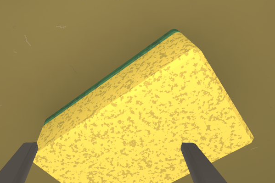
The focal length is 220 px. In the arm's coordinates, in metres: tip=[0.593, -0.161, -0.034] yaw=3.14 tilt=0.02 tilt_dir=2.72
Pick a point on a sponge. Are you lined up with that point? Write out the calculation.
Sponge: pixel (140, 125)
Spot straight below the gripper: (109, 130)
Offset right in the picture ≈ 0.016 m
Offset up in the picture ≈ 0.003 m
Picture right, in the arm's axes = (cos(yaw), sin(yaw)) = (cos(3.14), sin(3.14)) = (-1.000, 0.002)
Picture up, in the arm's axes = (-sin(yaw), cos(yaw)) = (-0.002, -1.000)
Move = offset right · picture right + offset up · picture up = 0.016 · (-1.000, 0.002) + 0.003 · (-0.002, -1.000) = (-0.016, -0.003) m
New position = tip + move = (0.593, -0.161) + (-0.016, -0.003) = (0.577, -0.164) m
Distance to move = √((-0.016)² + (-0.003)²) = 0.016 m
Lined up (within 0.02 m)? 0.016 < 0.02, so yes
